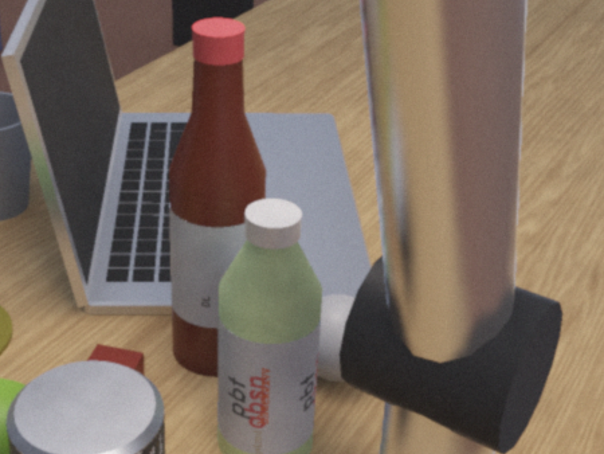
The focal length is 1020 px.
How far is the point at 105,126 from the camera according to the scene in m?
0.872

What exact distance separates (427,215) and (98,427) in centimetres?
19.2

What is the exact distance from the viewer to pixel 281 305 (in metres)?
0.541

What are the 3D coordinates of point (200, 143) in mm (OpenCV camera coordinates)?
(-60, -49, 593)

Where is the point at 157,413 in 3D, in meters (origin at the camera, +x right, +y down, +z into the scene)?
(-0.068, 0.087, 0.479)

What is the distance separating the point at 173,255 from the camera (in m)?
0.638

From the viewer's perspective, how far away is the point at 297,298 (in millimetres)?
544

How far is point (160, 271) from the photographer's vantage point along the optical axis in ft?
2.447

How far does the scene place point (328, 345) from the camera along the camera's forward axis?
2.100 ft

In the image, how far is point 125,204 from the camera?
82.5 cm

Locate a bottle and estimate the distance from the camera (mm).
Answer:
[210,191], 597 mm

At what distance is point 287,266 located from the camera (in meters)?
0.540
